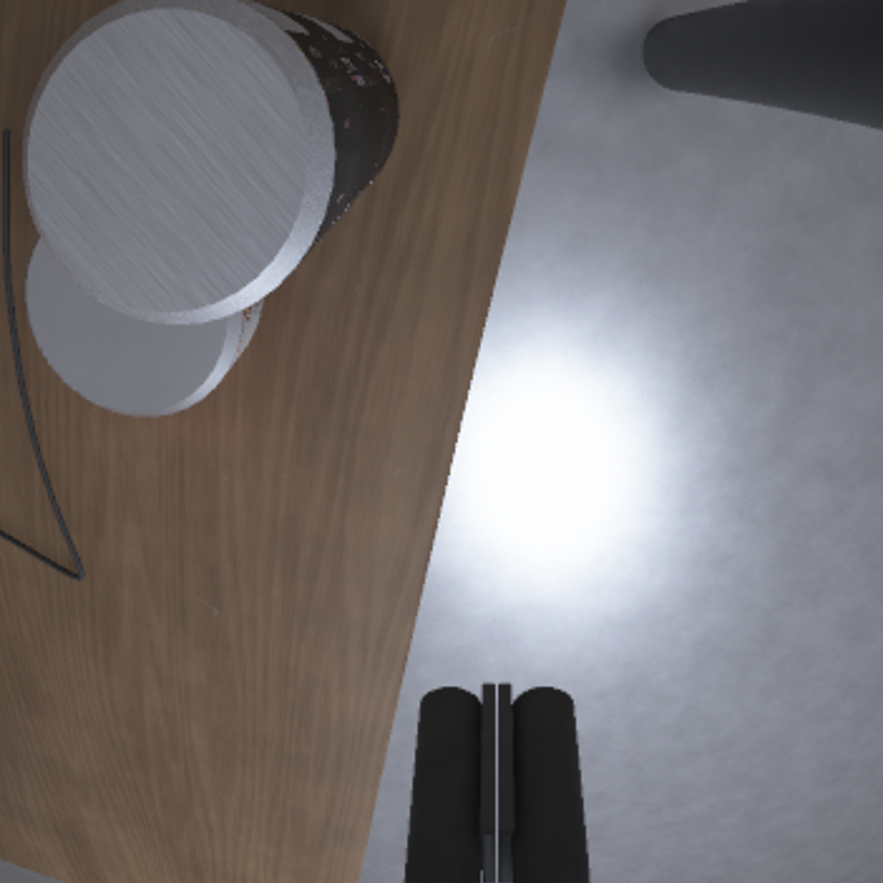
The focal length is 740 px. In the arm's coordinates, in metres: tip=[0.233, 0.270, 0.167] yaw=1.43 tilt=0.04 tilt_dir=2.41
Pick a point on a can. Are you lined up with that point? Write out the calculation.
Can: pixel (199, 152)
Where the gripper would land: (484, 304)
Offset right in the picture ~ -0.052 m
Offset up in the picture ~ 0.070 m
Picture right, in the arm's axes = (cos(yaw), sin(yaw)) = (cos(1.43), sin(1.43)) = (0.140, 0.990)
Picture up, in the arm's axes = (-sin(yaw), cos(yaw)) = (-0.990, 0.140)
Move = offset right * picture right + offset up * picture up = -0.052 * (0.140, 0.990) + 0.070 * (-0.990, 0.140) = (-0.077, -0.042) m
New position = tip + move = (0.233, 0.270) + (-0.077, -0.042) = (0.156, 0.228) m
Distance to move = sqrt((-0.077)**2 + (-0.042)**2) = 0.088 m
Lined up (within 0.02 m)? 0.088 >= 0.02, so no
